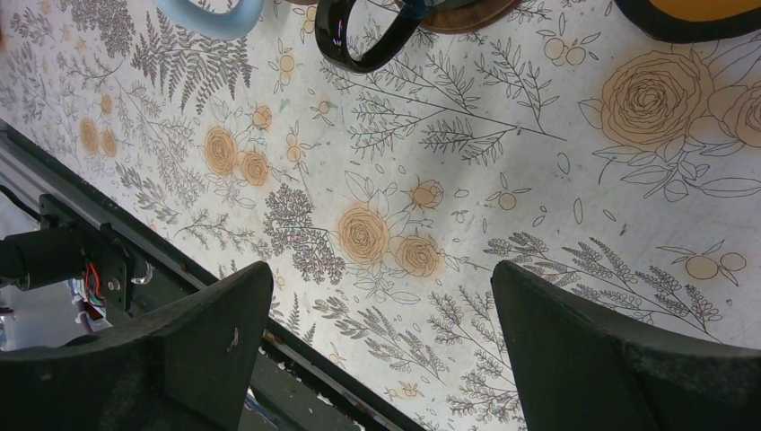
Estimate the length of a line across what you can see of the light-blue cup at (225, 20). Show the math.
Real size ≈ 4.9 cm
Endpoints: (170, 20), (258, 20)
Size in the image = 258 − 170 = 88 px
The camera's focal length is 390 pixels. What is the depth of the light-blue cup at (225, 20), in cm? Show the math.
Depth = focal length × real size / size in the image = 390 × 4.9 / 88 = 21.7 cm
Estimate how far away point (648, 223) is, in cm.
17.7
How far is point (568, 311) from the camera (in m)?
0.091
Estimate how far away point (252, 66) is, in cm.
27.9
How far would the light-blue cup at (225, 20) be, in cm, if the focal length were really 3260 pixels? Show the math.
Depth = focal length × real size / size in the image = 3260 × 4.9 / 88 = 181.5 cm
